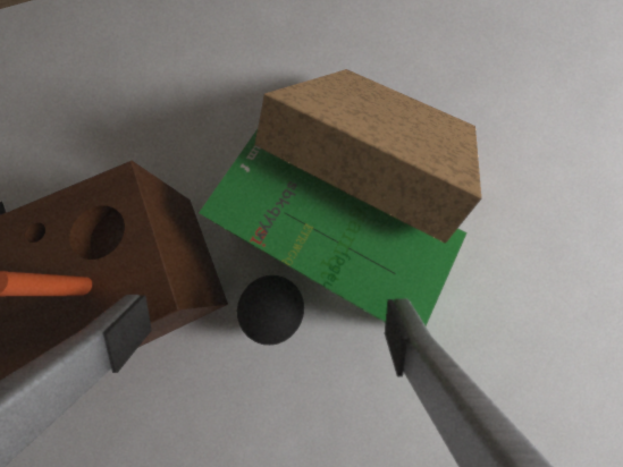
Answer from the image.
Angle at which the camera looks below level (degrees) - 78°
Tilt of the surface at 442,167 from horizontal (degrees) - 40°
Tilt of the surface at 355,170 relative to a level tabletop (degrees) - 50°
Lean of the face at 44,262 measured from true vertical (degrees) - 90°
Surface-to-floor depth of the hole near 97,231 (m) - 0.013 m
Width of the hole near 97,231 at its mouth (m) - 0.027 m
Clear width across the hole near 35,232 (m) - 0.010 m
